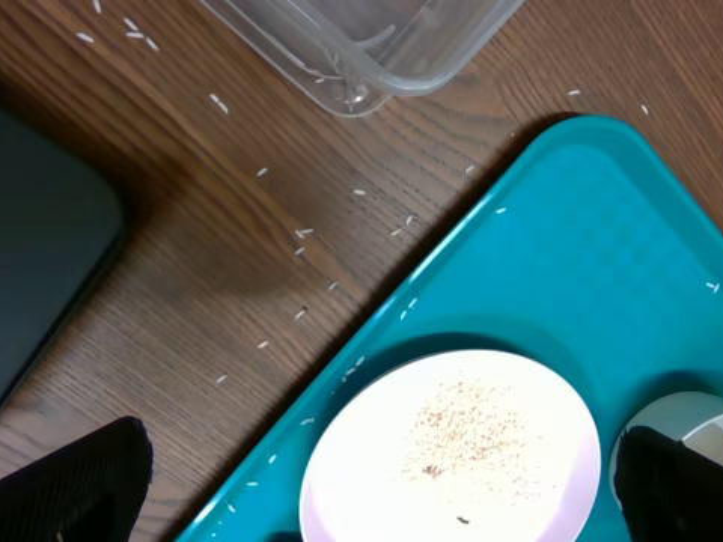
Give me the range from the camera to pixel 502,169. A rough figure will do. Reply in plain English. The camera is separated from pixel 502,169 by 11 in.
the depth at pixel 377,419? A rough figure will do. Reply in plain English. Seen from the camera, pixel 377,419 lies at a depth of 11 in.
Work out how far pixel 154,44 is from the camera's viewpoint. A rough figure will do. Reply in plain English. Relative to the camera, pixel 154,44 sits at a depth of 9 in.
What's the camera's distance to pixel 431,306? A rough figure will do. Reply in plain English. Pixel 431,306 lies at roughly 11 in from the camera.
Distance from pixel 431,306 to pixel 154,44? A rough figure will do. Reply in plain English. Pixel 154,44 and pixel 431,306 are 8 in apart.
